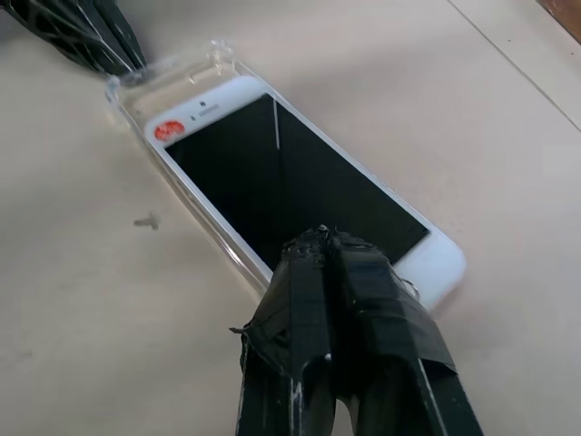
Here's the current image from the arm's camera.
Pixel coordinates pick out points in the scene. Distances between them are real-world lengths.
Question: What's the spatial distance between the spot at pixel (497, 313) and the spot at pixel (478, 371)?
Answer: About 2.0 cm.

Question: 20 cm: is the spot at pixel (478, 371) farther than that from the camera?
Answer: No.

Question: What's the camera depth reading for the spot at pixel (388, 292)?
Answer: About 6.5 cm.

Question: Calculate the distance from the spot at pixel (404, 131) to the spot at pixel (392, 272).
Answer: About 9.4 cm.

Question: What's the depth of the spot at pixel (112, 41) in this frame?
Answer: About 14.4 cm.

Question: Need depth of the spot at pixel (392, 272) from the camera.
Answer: About 7.3 cm.

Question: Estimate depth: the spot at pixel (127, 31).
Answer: About 14.9 cm.

